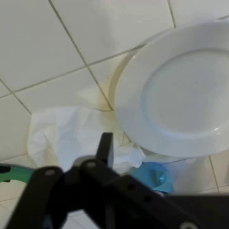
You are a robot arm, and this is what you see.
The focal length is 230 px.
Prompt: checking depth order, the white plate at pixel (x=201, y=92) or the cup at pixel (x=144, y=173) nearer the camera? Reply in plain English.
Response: The nearer one is the white plate.

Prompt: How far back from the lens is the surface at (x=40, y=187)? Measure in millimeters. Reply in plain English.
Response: About 100 mm from the camera.

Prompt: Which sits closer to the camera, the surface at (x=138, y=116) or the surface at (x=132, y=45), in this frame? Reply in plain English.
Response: The surface at (x=132, y=45) sits closer.

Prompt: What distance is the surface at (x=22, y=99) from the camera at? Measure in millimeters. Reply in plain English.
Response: It's roughly 325 mm from the lens.

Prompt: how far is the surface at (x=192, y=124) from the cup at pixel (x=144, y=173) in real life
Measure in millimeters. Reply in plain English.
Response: Looks like 114 mm.

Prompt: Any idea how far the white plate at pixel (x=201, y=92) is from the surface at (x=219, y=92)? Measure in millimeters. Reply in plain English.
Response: About 22 mm, straight-line.

